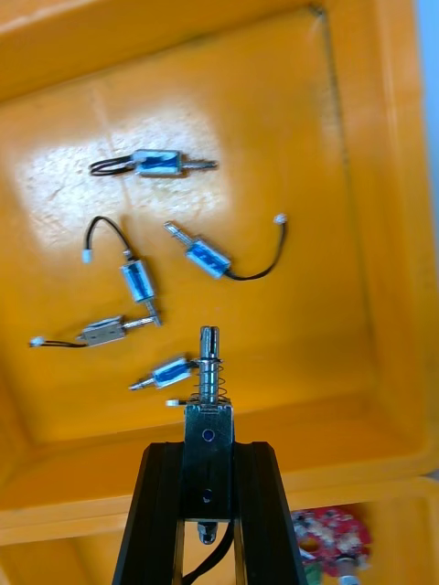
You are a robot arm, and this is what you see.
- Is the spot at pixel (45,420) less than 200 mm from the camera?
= No
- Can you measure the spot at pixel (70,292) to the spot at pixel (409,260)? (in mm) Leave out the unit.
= 231
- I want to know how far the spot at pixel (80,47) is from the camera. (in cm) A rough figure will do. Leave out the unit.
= 20
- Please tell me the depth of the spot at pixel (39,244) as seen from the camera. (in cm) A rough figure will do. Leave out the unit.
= 27
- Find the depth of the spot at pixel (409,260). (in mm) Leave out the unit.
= 186
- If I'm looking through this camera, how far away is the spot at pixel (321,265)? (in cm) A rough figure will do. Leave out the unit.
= 25
